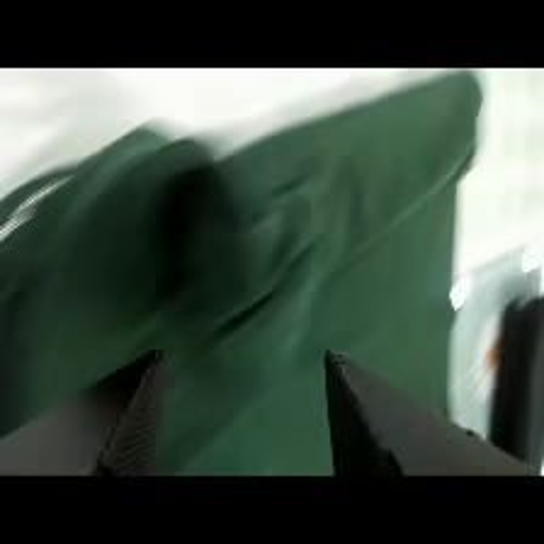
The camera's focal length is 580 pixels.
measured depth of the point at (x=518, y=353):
69.1 cm.
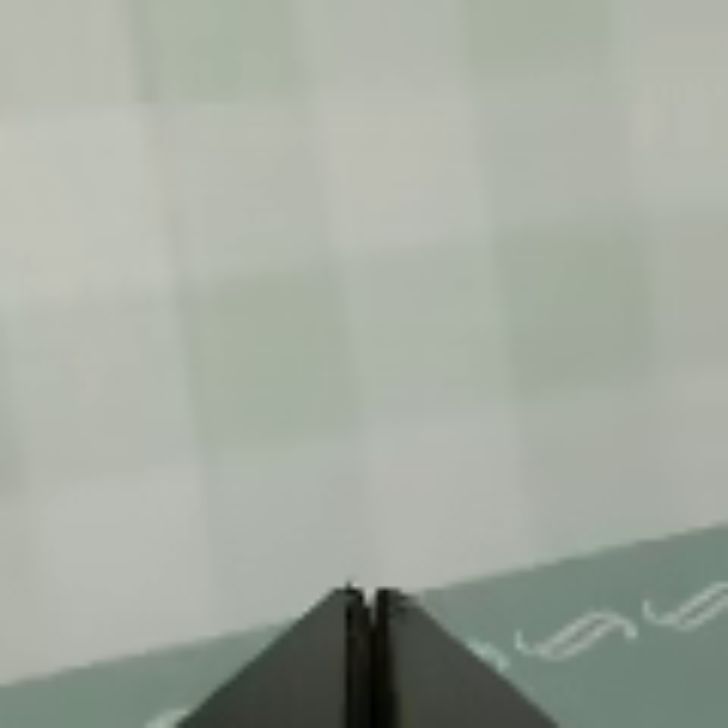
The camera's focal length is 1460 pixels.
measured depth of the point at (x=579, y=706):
35.6 cm.
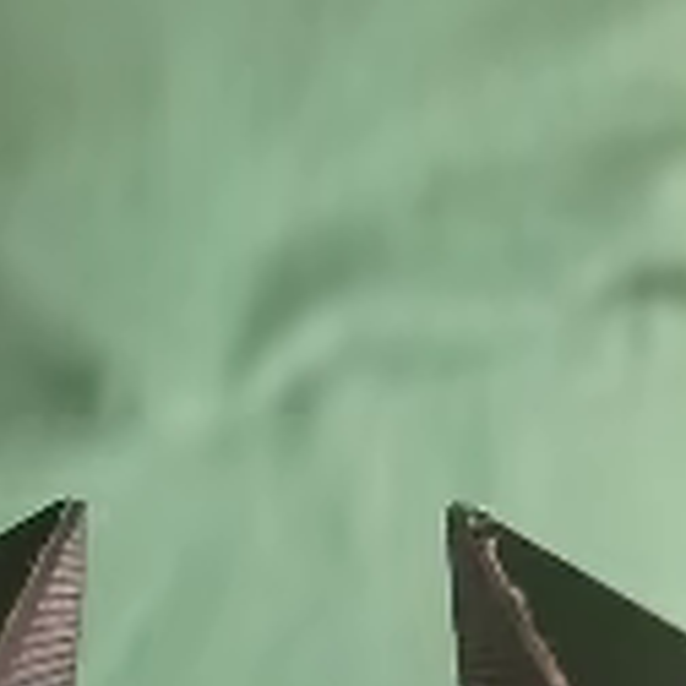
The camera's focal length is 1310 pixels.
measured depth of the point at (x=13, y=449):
23.7 cm.
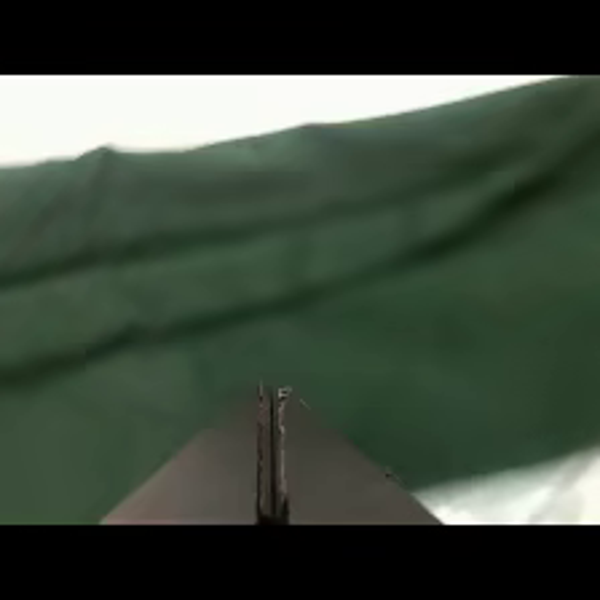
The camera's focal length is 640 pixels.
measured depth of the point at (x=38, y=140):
26.8 cm.
